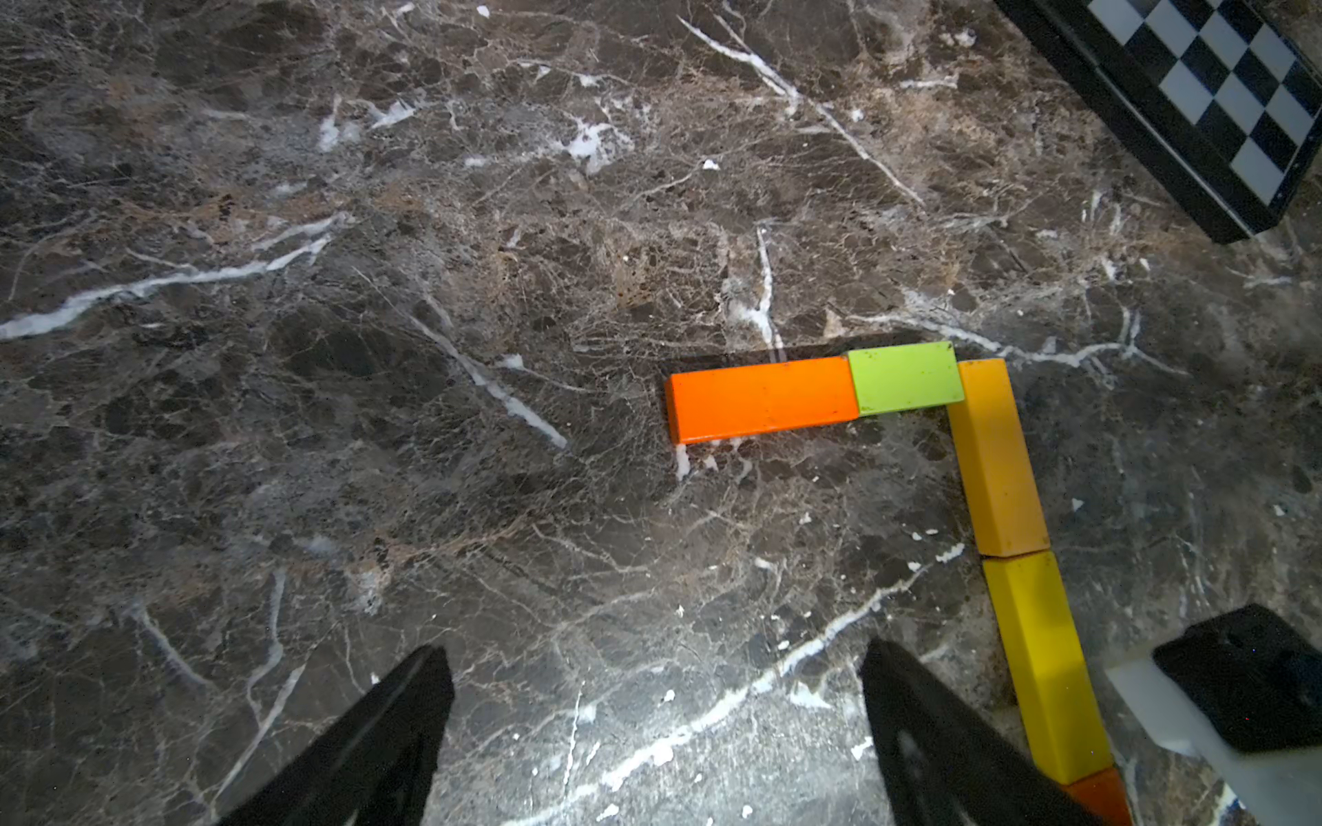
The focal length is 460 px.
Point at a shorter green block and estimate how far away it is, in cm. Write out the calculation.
Position in the image: (906, 376)
Edges: (902, 345), (910, 409)
Size in the image = √((910 - 902)² + (409 - 345)²) = 64 px
True size ≈ 3.0 cm
Distance from the camera = focal length · true size / size in the image = 460 · 3.0 / 64 = 21.6 cm
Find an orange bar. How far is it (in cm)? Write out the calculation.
Position in the image: (754, 400)
Edges: (757, 365), (766, 432)
Size in the image = √((766 - 757)² + (432 - 365)²) = 68 px
True size ≈ 2.9 cm
Distance from the camera = focal length · true size / size in the image = 460 · 2.9 / 68 = 19.6 cm
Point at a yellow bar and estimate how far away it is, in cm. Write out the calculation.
Position in the image: (1044, 652)
Edges: (1011, 675), (1083, 656)
Size in the image = √((1083 - 1011)² + (675 - 656)²) = 74 px
True size ≈ 3.4 cm
Distance from the camera = focal length · true size / size in the image = 460 · 3.4 / 74 = 21.1 cm
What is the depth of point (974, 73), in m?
0.295
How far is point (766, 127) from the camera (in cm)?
25.6
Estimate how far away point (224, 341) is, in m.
0.185
